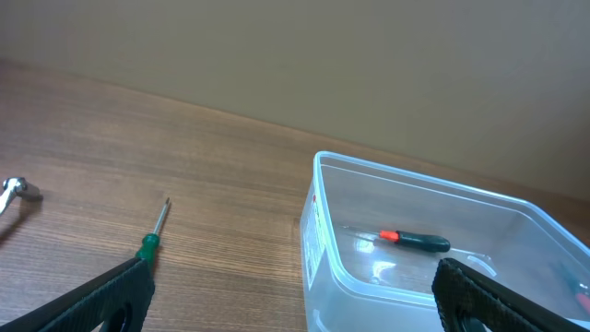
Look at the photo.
- Q: fingertip offset to the container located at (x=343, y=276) in gripper frame? Give it in cm. Round it.
- 3cm right, then 8cm down, then 8cm forward.
- How far away along the pointing direction is the screwdriver located at (x=150, y=243) from the gripper fingertips? Give it in cm. Round it.
- Approximately 15cm.
- can u tell if the screwdriver located at (x=150, y=243) is left or right of gripper
- Left.
